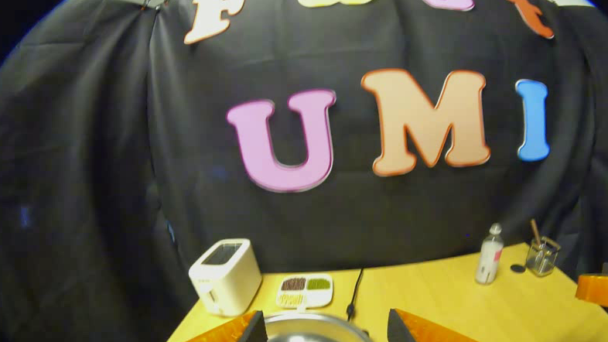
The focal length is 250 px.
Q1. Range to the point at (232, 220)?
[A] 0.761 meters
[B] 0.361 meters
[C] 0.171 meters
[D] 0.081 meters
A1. [A] 0.761 meters

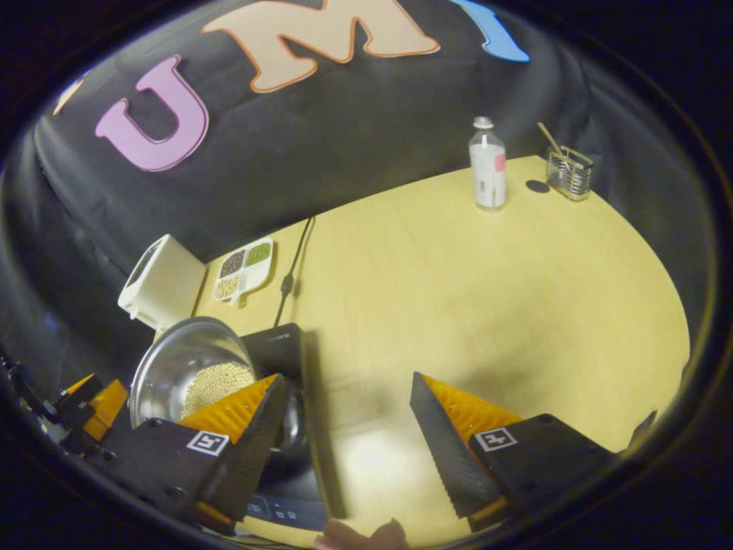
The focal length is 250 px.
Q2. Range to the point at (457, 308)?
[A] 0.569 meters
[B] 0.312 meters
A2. [B] 0.312 meters

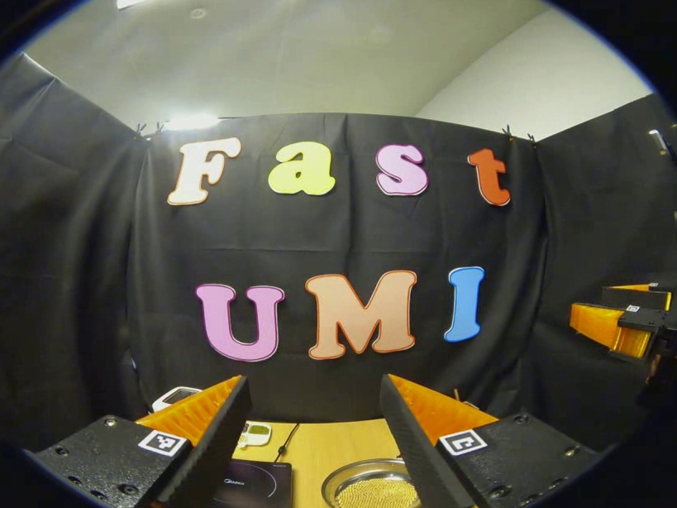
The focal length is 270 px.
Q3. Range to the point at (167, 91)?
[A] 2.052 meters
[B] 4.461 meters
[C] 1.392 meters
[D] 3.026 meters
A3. [C] 1.392 meters

